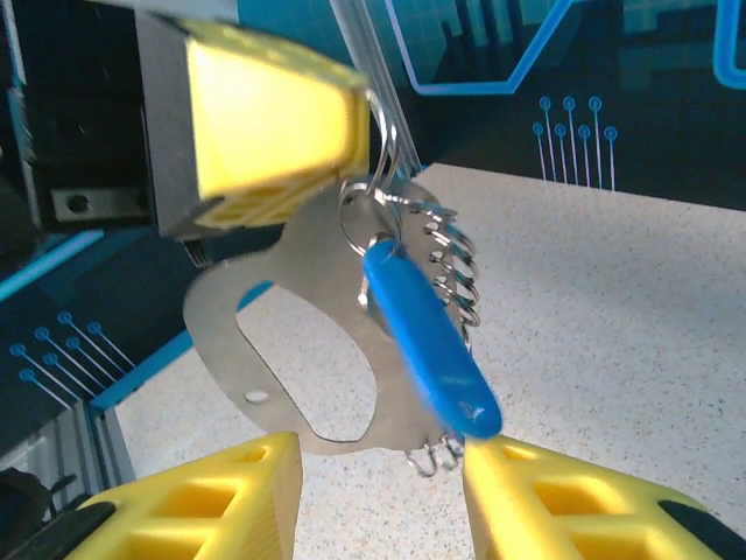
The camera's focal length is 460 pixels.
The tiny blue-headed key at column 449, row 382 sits 0.02 m from the gripper's fingertips.
